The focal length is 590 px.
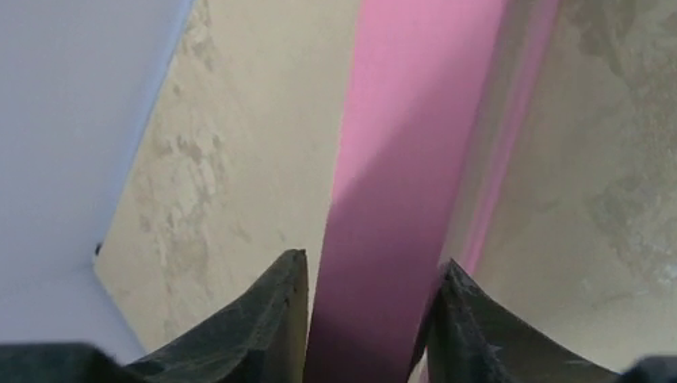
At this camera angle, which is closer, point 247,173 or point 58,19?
point 58,19

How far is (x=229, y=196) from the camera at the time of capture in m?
0.674

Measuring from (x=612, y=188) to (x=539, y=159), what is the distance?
52 mm

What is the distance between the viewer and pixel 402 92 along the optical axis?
10.5 centimetres

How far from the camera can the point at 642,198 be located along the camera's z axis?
0.375m

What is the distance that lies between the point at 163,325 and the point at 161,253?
12.7 centimetres

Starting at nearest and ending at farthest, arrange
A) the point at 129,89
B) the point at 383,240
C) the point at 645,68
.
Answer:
1. the point at 383,240
2. the point at 645,68
3. the point at 129,89

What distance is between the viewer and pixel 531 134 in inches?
15.82

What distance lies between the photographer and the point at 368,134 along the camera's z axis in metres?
0.111

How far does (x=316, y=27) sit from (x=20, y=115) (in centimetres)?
32.1

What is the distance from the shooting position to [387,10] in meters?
0.101

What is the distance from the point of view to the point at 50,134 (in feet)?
2.172

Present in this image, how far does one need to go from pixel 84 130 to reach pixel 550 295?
540mm

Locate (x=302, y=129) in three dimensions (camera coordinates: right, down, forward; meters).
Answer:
(-0.033, -0.060, 0.563)

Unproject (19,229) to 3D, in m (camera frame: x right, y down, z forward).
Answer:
(-0.406, 0.048, 0.777)

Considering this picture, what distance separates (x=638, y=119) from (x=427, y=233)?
0.984 feet

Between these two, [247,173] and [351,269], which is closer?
[351,269]

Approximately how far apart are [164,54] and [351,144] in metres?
0.602

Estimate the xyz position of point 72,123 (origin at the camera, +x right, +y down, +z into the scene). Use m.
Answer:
(-0.295, -0.076, 0.670)

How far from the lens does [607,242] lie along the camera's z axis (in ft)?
1.318

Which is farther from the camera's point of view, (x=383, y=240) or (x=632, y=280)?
(x=632, y=280)

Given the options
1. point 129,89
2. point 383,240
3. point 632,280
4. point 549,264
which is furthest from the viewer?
point 129,89

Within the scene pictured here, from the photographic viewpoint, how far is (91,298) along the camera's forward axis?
967 millimetres
